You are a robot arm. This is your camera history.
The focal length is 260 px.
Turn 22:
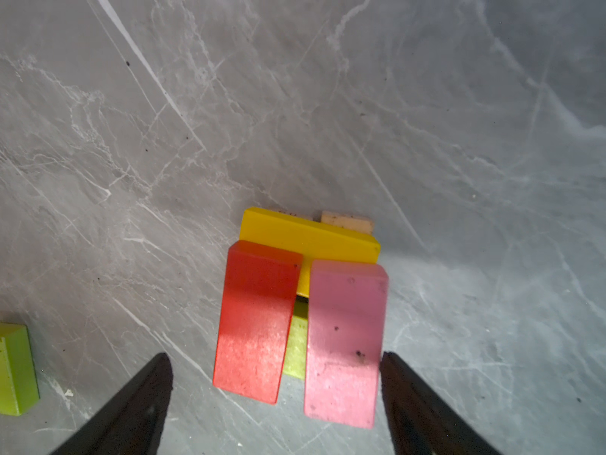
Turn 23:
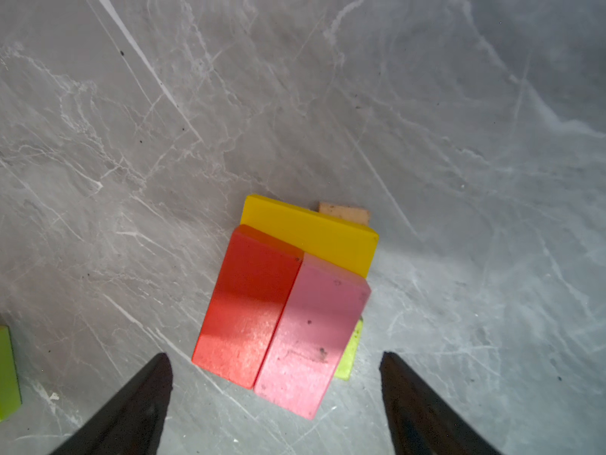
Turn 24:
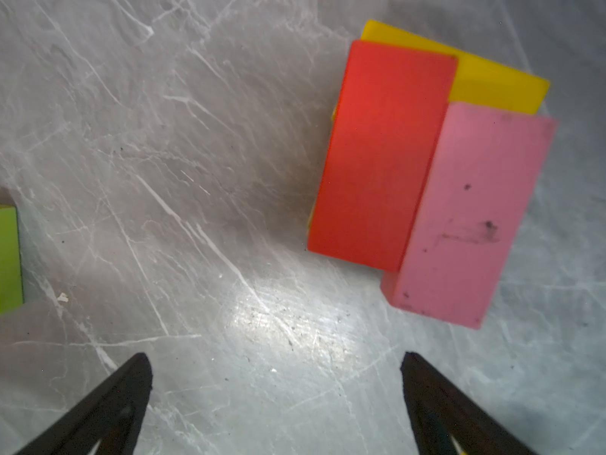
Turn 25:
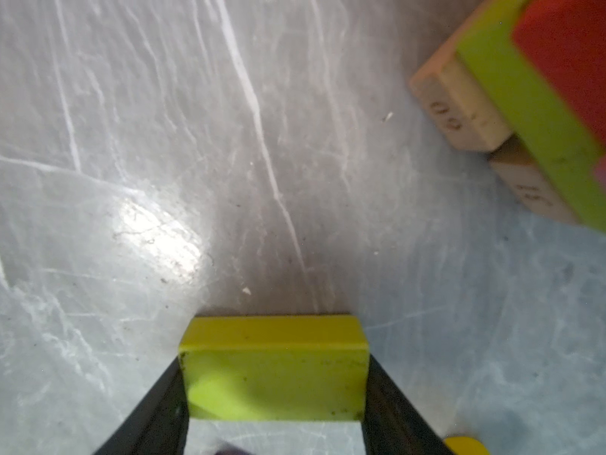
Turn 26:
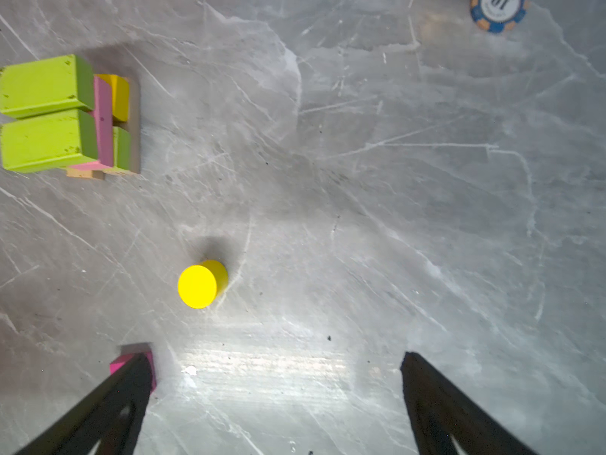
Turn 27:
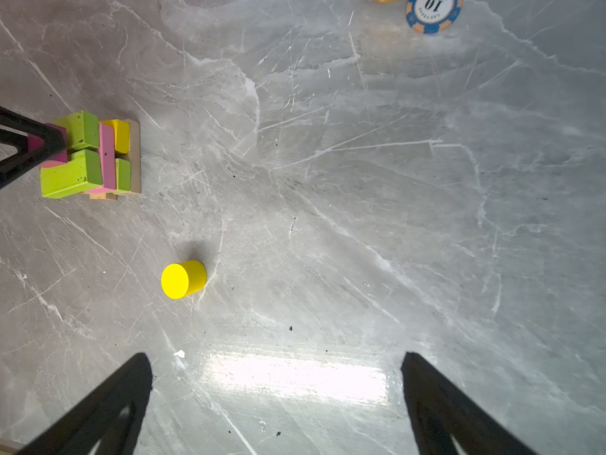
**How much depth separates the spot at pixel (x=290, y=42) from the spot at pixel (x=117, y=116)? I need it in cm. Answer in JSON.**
{"value_cm": 3.6}

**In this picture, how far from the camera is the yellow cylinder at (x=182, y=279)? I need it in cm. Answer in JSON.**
{"value_cm": 22.0}

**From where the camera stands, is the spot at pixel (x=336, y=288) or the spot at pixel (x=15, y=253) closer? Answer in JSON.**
{"value": "spot at pixel (x=336, y=288)"}

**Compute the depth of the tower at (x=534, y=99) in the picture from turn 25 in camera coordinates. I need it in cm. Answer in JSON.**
{"value_cm": 5.5}

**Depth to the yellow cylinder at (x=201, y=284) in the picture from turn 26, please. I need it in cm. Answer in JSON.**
{"value_cm": 18.2}

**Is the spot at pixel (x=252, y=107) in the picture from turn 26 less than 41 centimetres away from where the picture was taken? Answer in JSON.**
{"value": true}

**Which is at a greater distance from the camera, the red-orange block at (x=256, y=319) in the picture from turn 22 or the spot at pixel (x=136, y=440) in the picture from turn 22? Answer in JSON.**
{"value": "red-orange block at (x=256, y=319) in the picture from turn 22"}

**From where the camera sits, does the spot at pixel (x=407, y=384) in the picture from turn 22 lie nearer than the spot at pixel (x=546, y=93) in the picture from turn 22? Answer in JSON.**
{"value": true}

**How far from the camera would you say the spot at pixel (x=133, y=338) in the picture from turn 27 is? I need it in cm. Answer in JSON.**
{"value_cm": 26.4}

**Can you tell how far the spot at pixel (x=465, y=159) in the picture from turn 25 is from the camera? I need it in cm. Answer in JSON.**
{"value_cm": 8.4}

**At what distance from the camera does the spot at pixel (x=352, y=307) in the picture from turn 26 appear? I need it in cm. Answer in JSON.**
{"value_cm": 21.4}

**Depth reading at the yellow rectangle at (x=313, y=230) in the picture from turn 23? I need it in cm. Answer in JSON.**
{"value_cm": 11.3}

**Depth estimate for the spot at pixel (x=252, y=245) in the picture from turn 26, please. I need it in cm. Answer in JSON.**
{"value_cm": 21.3}

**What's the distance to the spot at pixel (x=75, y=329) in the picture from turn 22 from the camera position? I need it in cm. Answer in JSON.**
{"value_cm": 16.8}

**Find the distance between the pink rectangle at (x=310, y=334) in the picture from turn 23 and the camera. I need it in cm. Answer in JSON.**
{"value_cm": 10.5}

